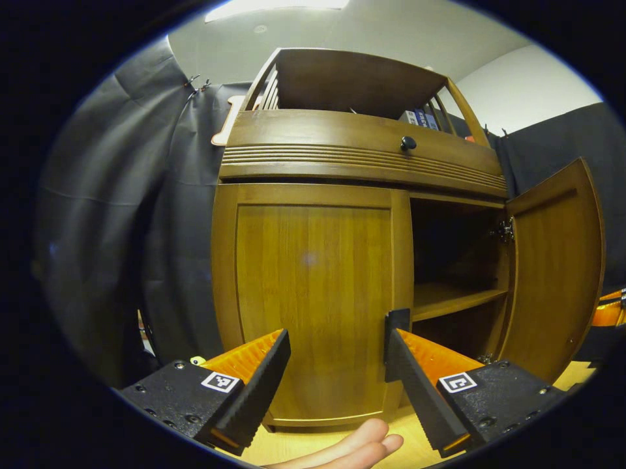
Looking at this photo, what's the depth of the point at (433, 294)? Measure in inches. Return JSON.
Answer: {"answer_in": 15.1}
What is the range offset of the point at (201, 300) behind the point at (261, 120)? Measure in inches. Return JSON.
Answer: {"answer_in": 12.2}
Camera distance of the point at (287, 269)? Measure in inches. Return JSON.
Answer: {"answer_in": 9.7}
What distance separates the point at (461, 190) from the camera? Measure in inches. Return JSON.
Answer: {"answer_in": 11.0}
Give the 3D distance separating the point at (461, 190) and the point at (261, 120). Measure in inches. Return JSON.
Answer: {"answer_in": 13.8}
